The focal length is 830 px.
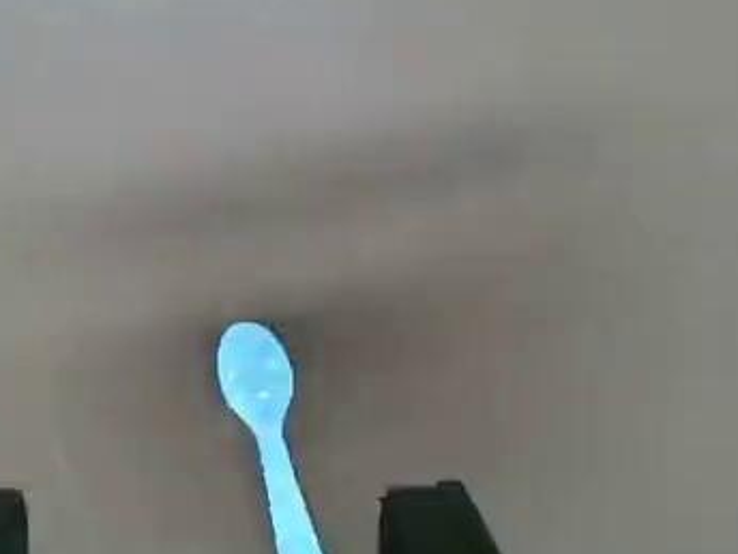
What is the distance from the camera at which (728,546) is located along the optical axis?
1.450ft

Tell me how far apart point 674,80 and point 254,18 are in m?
0.181

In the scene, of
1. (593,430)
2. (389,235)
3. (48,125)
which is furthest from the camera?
(593,430)

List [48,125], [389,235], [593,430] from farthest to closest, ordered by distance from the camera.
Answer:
[593,430] → [389,235] → [48,125]

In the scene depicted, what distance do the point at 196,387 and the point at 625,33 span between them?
0.244 meters

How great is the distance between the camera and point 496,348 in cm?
39.5

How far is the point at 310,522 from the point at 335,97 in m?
0.206

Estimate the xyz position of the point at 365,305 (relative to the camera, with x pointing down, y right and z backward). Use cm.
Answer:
(1.3, -0.2, -38.1)

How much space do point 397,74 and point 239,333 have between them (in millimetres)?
135

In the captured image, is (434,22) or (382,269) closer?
(434,22)

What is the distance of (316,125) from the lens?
0.355m

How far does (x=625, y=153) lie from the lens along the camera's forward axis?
0.376 metres

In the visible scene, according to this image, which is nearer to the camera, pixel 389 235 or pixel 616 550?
pixel 389 235

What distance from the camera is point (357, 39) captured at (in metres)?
0.346

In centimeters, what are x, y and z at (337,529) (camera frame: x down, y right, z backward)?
(12.3, -1.6, -41.3)

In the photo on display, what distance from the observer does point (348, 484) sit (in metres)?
0.407

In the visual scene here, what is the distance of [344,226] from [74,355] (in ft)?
0.451

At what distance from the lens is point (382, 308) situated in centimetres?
38.2

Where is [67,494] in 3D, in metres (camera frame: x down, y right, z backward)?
(0.106, -0.146, -0.391)

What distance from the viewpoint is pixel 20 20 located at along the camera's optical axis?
32.6 cm

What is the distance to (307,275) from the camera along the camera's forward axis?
1.227 feet

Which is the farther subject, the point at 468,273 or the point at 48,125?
the point at 468,273
